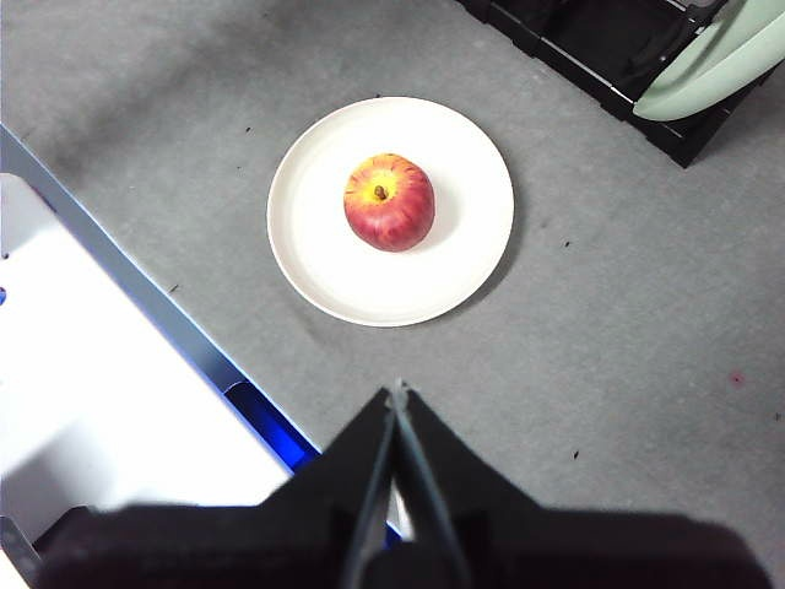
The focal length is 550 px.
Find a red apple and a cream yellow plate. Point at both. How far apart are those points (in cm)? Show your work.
Red apple: at (389, 203), depth ≈ 40.6 cm
Cream yellow plate: at (320, 246), depth ≈ 46.2 cm
Offset in the image plane ≈ 6.5 cm
Depth offset = 46.2 − 40.6 = 5.6 cm
Distance = √(offset in the image plane² + depth offset²) = √(6.5² + 5.6²) = 8.6 cm
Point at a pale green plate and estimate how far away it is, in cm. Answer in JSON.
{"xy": [712, 63], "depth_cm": 33.4}
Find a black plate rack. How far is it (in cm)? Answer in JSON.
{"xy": [589, 50], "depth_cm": 49.1}
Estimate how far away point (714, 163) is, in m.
0.46
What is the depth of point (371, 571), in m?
0.07
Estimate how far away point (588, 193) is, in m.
0.46
